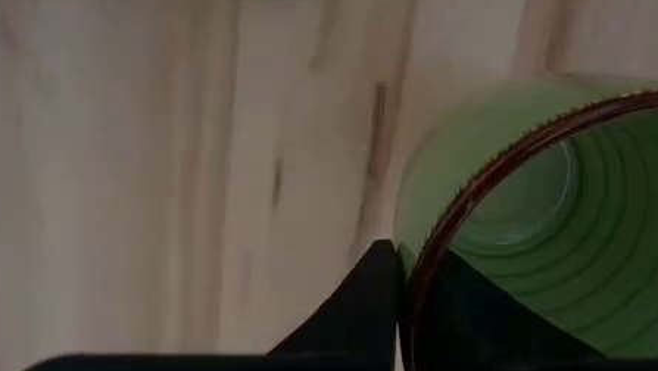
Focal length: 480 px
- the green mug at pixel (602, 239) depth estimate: 5.7 in
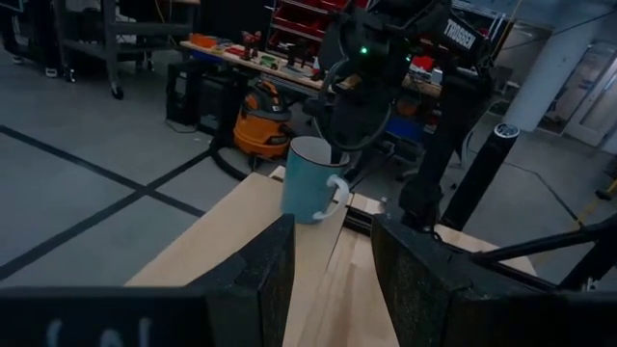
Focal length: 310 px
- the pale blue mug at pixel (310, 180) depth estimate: 17.8 in
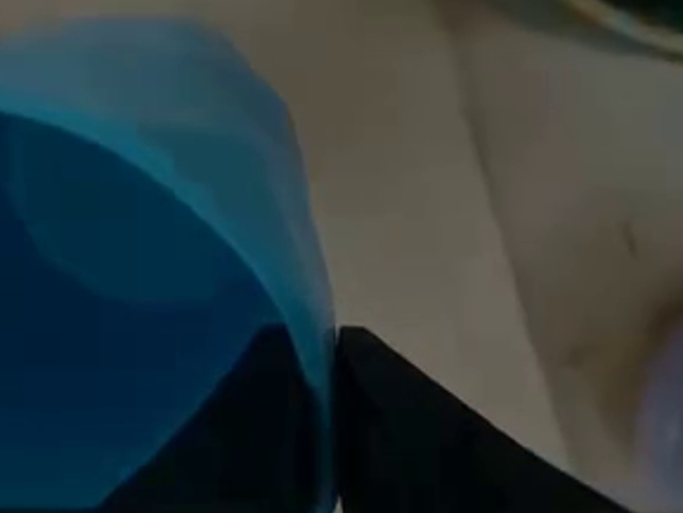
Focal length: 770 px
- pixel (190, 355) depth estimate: 6.0 in
